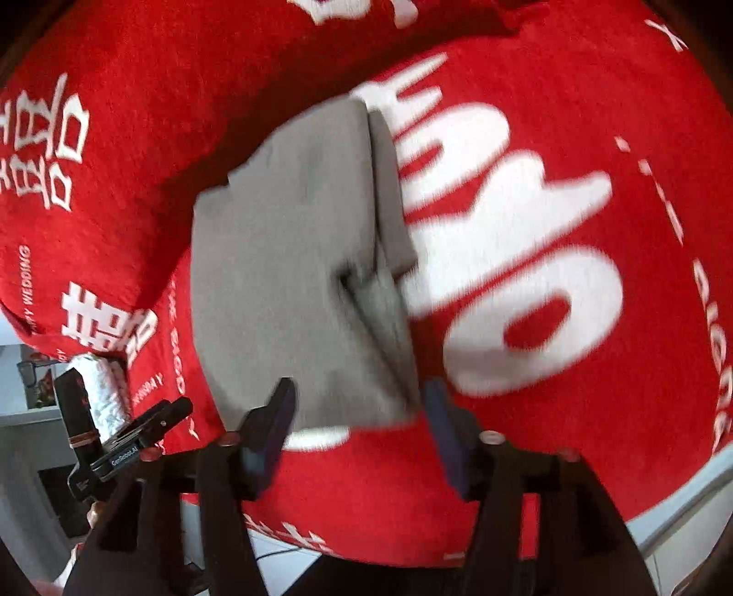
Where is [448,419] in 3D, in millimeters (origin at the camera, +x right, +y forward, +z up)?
(30, 89, -37)

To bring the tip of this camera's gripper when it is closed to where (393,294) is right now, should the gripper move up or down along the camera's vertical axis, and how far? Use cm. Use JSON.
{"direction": "up", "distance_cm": 4.7}

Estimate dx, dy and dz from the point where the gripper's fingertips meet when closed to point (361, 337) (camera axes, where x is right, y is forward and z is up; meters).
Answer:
(0.000, 0.027, 0.023)

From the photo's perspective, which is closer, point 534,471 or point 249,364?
point 534,471

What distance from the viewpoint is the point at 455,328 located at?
16.7cm

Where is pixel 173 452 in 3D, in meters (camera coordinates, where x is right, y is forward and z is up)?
(-0.428, 0.485, -0.321)

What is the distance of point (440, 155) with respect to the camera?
7.04 inches

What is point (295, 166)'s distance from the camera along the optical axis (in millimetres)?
204

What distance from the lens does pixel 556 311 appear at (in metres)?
0.134

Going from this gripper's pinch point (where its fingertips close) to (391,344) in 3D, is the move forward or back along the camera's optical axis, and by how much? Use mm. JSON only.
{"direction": "forward", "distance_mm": 28}

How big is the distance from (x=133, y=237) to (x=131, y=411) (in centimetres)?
69.4

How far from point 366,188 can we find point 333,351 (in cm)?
10.5

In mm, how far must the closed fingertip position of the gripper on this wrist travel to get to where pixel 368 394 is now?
24

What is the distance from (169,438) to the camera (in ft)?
1.611

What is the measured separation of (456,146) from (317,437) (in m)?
0.257

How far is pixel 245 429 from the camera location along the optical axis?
0.082 meters

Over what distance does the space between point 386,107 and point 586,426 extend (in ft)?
0.963

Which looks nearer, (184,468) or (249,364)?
(184,468)

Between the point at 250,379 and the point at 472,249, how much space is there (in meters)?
0.187

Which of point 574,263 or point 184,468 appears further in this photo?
point 574,263

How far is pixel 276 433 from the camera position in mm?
87

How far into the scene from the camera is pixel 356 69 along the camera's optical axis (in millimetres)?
208

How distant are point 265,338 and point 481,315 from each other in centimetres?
14.9

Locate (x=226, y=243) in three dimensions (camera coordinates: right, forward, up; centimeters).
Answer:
(-12.7, 24.2, 6.6)

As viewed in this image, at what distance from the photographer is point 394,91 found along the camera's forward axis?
206mm

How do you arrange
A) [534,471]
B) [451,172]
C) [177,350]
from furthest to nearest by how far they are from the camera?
[177,350], [451,172], [534,471]

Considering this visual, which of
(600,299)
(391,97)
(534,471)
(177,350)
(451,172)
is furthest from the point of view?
(177,350)
